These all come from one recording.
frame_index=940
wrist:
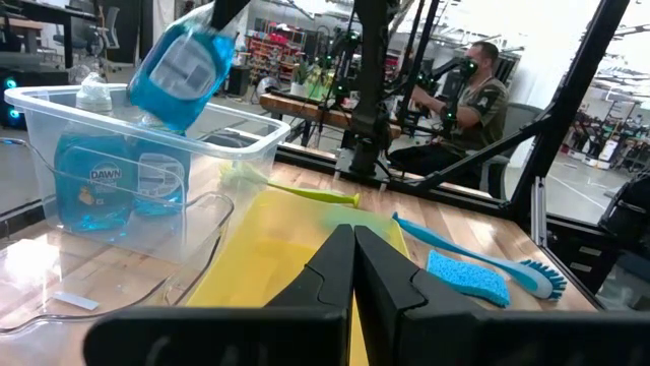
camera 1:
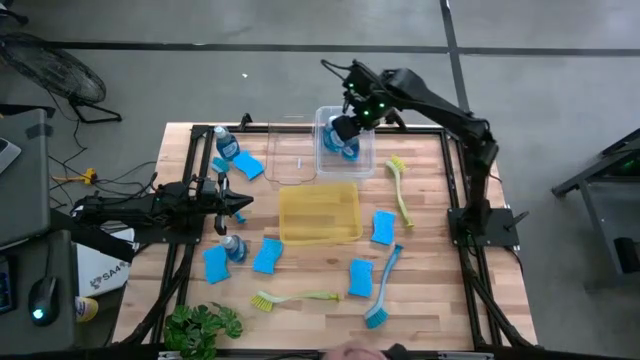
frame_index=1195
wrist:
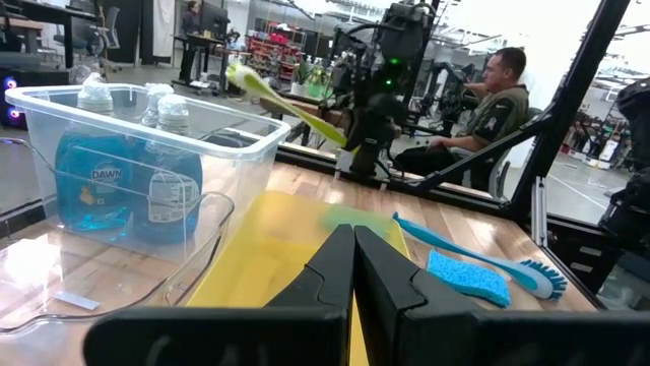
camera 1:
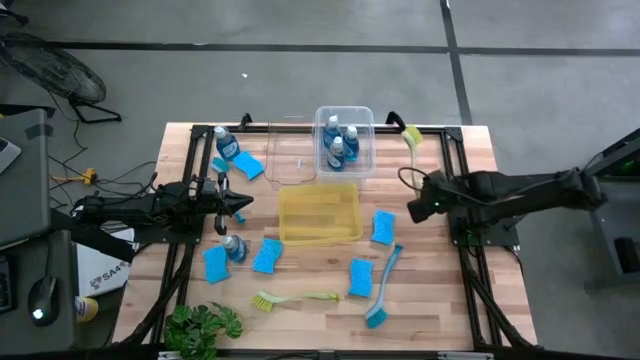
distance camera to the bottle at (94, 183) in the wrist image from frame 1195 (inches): 13.8
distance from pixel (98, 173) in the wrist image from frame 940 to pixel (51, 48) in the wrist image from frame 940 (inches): 152.1
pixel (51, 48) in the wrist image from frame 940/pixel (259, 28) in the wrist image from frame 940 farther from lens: pixel (259, 28) in the wrist image from frame 940
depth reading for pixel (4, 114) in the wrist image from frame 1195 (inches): 96.1
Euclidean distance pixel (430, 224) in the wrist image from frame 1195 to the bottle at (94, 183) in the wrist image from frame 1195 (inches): 22.4
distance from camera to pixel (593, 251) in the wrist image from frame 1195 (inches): 34.0
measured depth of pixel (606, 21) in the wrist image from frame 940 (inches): 25.9
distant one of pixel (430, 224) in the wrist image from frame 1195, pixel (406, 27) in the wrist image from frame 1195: pixel (430, 224) in the wrist image from frame 1195
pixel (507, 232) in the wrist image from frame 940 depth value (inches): 28.6
